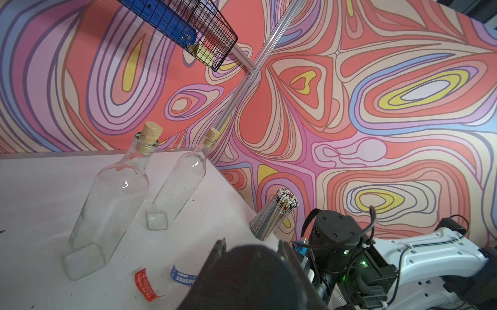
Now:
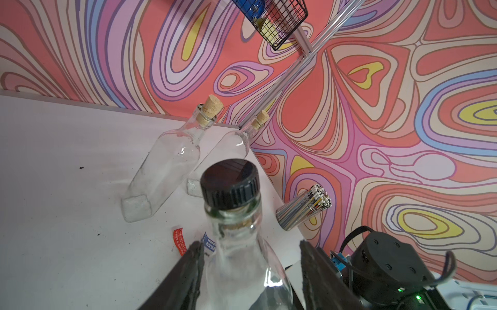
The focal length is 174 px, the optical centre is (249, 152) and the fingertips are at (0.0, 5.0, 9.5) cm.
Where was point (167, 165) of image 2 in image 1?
[113, 203]
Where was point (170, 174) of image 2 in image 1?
[117, 211]
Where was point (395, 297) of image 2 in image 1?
[345, 261]
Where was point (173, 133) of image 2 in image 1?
[112, 168]
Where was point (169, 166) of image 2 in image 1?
[114, 203]
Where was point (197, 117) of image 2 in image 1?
[136, 147]
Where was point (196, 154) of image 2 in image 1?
[146, 184]
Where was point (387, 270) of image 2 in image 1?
[333, 238]
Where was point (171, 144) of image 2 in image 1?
[112, 179]
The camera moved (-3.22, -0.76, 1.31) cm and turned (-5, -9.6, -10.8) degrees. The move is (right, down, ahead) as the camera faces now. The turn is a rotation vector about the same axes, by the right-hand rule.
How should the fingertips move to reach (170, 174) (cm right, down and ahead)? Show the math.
Match in image 1: (117, 211)
Lens distortion: small
Without the rotation = (117, 211) rotated by (5, 9.6, 10.8) degrees = (154, 170)
Disparity in x = 154 − 170 = -16 px
Pixels from centre = 154 − 249 = -95 px
Depth = (focal length × move right − pixels from centre × move ahead) / disparity = (174 × (-3.22) − (-95) × 1.31) / (-16) = (-560.28 − (-124.45)) / (-16) = -435.83 / (-16) = 27.2 cm
Right of the camera = (x − centre x) × depth / focal length = (170 − 249) × 27.2 / 174 = -12.3 cm
Down from the camera = (y − centre y) × depth / focal length = (174 − 152) × 27.2 / 174 = 3.4 cm
Offset = (right, down, depth) − fingertips = (-12.3, 3.4, 27.2) − (0.0, 5.0, 9.5) = (-12.3, -1.6, 17.7) cm
Between the fingers? no
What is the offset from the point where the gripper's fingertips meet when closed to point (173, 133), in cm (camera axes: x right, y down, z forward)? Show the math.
Match in image 1: (112, 168)
Lens distortion: small
Without the rotation = (112, 168) rotated by (5, 9.6, 10.8) degrees = (155, 131)
Disparity in x = 155 − 173 = -18 px
Pixels from centre = 155 − 249 = -94 px
Depth = (focal length × move right − pixels from centre × move ahead) / disparity = (174 × (-3.22) − (-94) × 1.31) / (-18) = (-560.28 − (-123.14)) / (-18) = -437.14 / (-18) = 24.3 cm
Right of the camera ≈ -10.7 cm
Down from the camera ≈ -2.4 cm
Offset = (right, down, depth) − fingertips = (-10.7, -2.4, 24.3) − (0.0, 5.0, 9.5) = (-10.7, -7.4, 14.8) cm
Between the fingers? no
